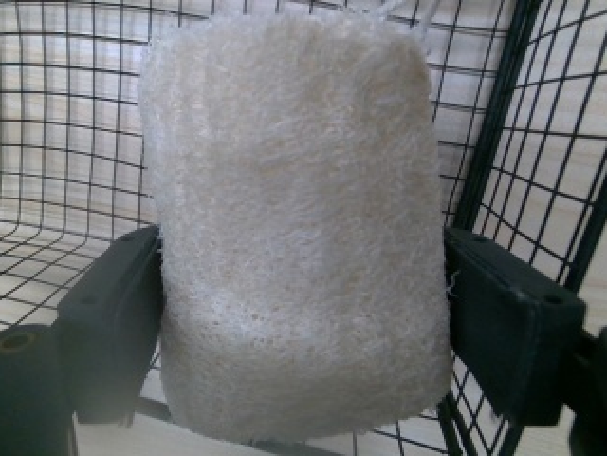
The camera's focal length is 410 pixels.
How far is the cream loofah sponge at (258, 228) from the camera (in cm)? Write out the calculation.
True size: about 5.4 cm
Endpoints: (159, 237), (441, 213)
Apparent size = sqrt((441 - 159)^2 + (237 - 213)^2) = 283 px
Distance from the camera = focal length * true size / apparent size = 410 * 5.4 / 283 = 7.8 cm
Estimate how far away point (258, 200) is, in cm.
7.2
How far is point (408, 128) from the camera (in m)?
0.073
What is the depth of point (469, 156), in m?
0.154
